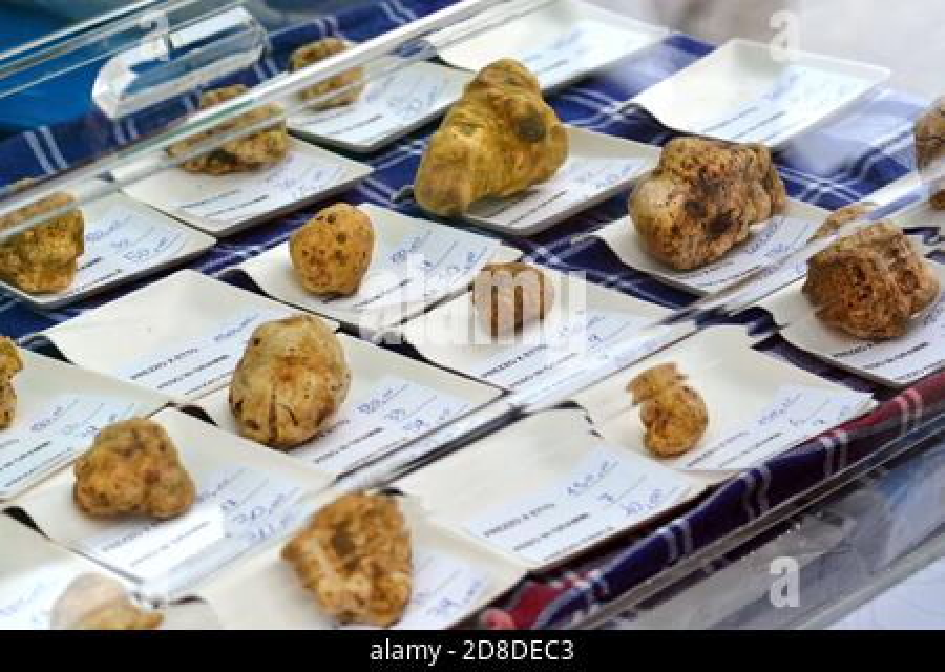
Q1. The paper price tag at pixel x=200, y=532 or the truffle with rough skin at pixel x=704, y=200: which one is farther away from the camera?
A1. the truffle with rough skin

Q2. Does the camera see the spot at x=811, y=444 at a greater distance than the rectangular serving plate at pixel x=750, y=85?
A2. no

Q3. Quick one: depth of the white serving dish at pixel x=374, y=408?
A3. 115.6 centimetres

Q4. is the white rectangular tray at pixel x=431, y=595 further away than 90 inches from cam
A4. no

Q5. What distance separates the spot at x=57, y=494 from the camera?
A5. 110.8 centimetres

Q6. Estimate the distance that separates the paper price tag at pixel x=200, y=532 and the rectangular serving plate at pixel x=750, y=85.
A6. 41.4 centimetres

